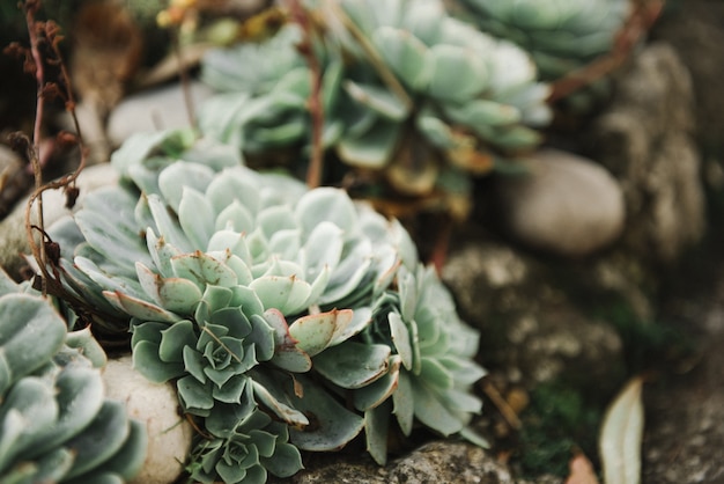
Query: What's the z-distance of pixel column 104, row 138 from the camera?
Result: about 0.521 m
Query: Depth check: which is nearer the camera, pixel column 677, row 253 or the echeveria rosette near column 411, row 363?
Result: the echeveria rosette near column 411, row 363
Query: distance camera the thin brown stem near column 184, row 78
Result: about 0.498 m
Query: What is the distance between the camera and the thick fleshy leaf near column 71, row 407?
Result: about 0.348 m
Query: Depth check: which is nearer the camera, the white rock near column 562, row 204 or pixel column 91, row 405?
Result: pixel column 91, row 405
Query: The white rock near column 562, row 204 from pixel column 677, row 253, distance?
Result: about 0.106 m
